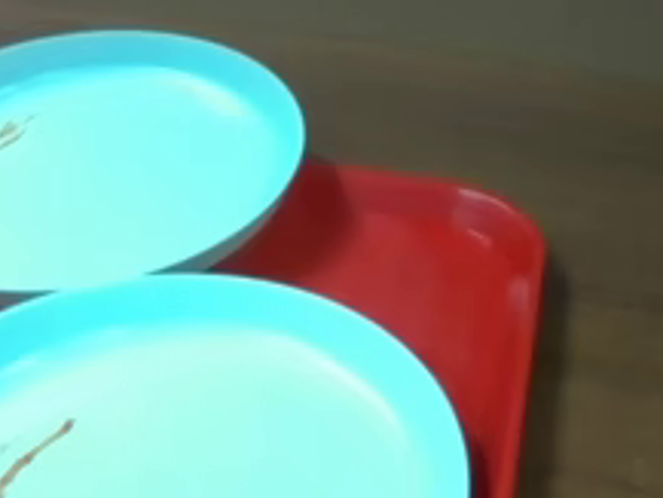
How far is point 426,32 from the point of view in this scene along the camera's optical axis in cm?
60.9

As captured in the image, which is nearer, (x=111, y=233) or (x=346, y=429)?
(x=346, y=429)

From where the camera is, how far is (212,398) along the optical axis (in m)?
0.349

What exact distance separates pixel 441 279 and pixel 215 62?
6.70 inches

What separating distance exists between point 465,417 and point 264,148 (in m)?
0.170

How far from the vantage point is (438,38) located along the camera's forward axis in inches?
23.93

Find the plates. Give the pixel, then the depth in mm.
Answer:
(181,484), 321 mm

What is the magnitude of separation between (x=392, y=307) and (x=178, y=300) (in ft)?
0.271

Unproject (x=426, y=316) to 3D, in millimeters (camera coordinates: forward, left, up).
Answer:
(390, -38, -26)

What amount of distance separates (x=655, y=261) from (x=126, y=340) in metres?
0.223

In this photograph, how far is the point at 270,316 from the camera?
14.48 inches

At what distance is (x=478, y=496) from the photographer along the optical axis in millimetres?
317

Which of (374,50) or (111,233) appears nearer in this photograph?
(111,233)

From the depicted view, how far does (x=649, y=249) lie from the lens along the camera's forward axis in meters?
0.432

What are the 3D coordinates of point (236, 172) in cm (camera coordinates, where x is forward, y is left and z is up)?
(45.1, 4.0, 3.5)

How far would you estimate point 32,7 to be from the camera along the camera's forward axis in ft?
2.152

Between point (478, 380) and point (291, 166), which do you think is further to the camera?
point (291, 166)

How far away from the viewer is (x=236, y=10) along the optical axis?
25.06 inches
